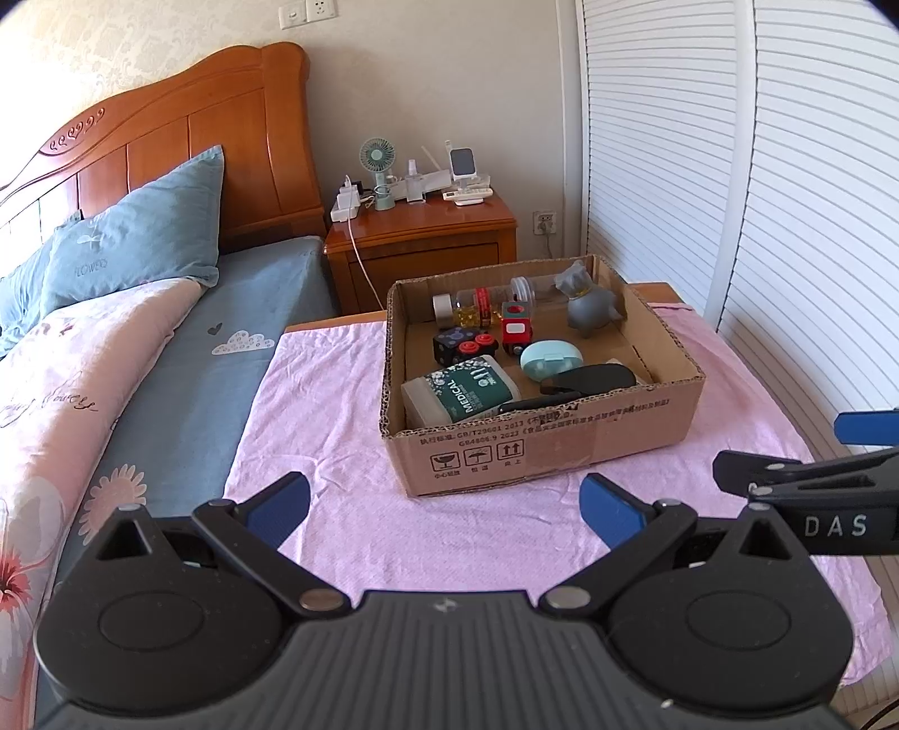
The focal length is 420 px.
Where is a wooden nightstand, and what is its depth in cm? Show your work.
Pixel: (422, 242)
Endpoints: (330, 269), (516, 226)
Apparent span = √((516 - 330)² + (269 - 226)²) = 191 px
Physical span ≈ 46.6 cm
Distance from the camera = focal length × physical span / apparent span = 420 × 46.6 / 191 = 102.5 cm
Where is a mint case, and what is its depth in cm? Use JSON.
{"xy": [549, 357], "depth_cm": 37.4}
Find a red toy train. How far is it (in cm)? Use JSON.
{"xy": [516, 329], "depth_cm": 39.7}
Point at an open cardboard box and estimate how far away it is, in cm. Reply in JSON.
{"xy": [540, 450], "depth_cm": 29.8}
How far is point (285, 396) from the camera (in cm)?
43.6
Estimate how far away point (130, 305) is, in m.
0.671
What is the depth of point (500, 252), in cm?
100.2
